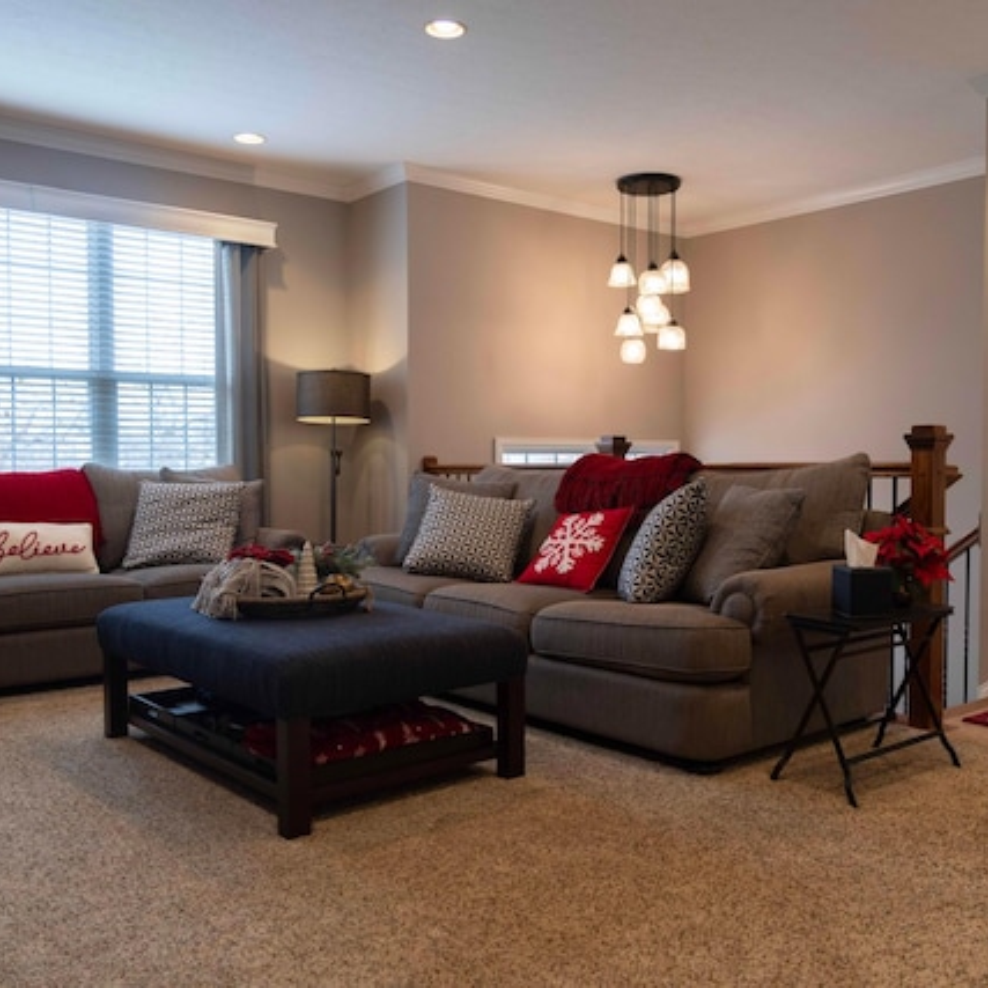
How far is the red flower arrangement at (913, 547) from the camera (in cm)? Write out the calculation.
Edge pixels: (873, 530), (950, 579)
True size ≈ 26.2 cm
Apparent size = √((950 - 873)² + (579 - 530)²) = 91 px
Focal length ≈ 1040 px
Depth = focal length × true size / apparent size = 1040 × 26.2 / 91 = 299.4 cm
